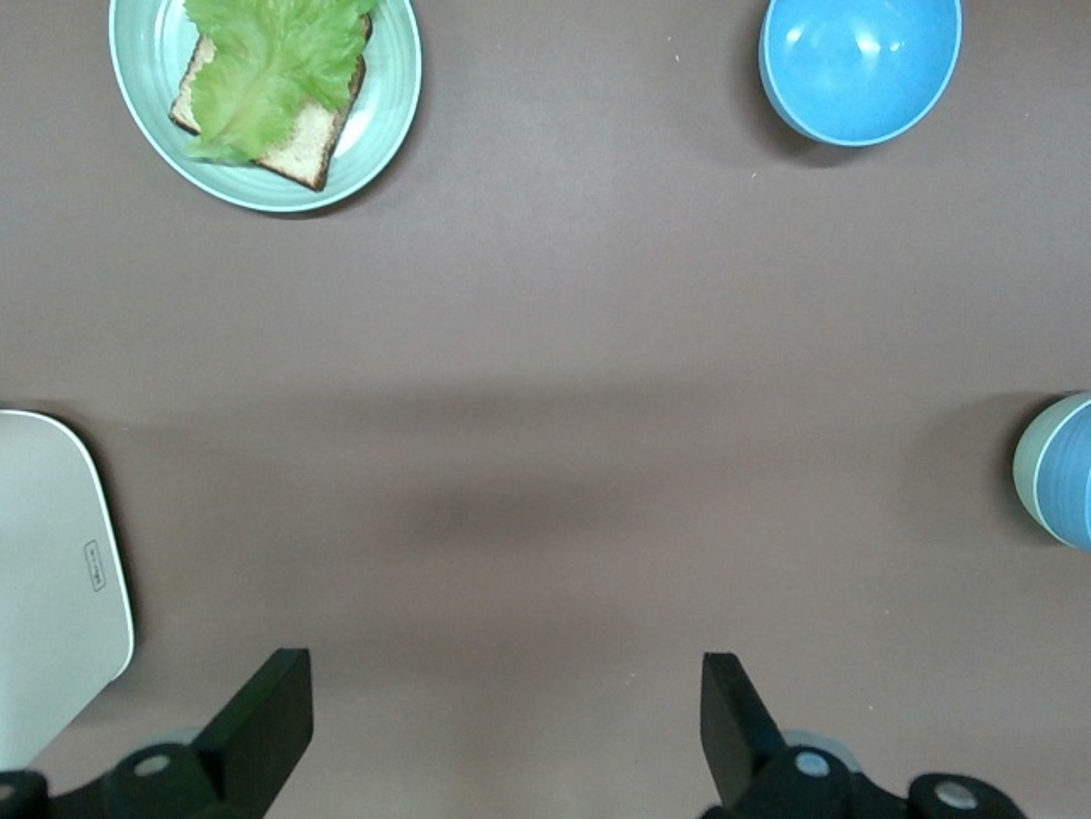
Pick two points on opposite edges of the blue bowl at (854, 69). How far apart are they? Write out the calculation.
Actual span ≈ 13.6 cm
Edge pixels: (761, 73), (952, 73)
Span in pixels = 952 - 761 = 191 px
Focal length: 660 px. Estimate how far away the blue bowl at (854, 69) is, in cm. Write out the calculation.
Depth = focal length × actual span / span in pixels = 660 × 13.6 / 191 = 47.0 cm
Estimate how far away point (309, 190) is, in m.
0.465
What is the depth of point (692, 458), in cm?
54.4
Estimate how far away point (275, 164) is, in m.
0.452
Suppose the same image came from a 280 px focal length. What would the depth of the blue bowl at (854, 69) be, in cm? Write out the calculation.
Depth = focal length × actual span / span in pixels = 280 × 13.6 / 191 = 19.9 cm
